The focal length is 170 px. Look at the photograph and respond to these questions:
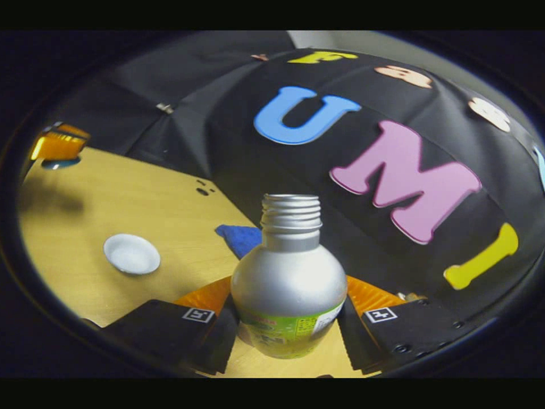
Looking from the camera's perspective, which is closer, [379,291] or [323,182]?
[379,291]

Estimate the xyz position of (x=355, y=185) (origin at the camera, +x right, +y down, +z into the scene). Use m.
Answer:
(0.217, -0.061, 0.414)

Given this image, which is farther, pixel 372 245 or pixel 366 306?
pixel 372 245

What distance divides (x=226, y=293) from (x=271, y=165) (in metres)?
0.493

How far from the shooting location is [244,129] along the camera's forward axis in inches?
22.95

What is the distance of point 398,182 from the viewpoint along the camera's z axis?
1.147 ft

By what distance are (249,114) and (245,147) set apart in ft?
0.522

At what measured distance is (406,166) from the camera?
331 mm

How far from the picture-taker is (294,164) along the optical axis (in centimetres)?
50.3

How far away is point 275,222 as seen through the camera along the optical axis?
0.281 ft

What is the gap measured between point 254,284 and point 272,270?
1.3 centimetres

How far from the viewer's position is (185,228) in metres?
0.348

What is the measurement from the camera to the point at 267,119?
0.522 metres

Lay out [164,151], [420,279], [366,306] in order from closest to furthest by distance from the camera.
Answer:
[366,306] < [420,279] < [164,151]

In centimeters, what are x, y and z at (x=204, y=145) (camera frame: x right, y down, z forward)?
(-30.8, -30.1, 67.4)

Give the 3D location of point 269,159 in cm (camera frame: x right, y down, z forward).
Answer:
(-1.2, -16.6, 54.8)

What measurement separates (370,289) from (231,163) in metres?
0.646

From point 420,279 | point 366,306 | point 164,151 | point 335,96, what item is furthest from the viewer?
point 164,151

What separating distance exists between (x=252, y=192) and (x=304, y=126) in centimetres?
30.6

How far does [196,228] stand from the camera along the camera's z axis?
0.379m

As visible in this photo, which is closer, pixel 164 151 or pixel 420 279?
pixel 420 279

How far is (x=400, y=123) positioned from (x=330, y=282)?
521 millimetres

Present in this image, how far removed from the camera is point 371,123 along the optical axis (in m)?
0.370
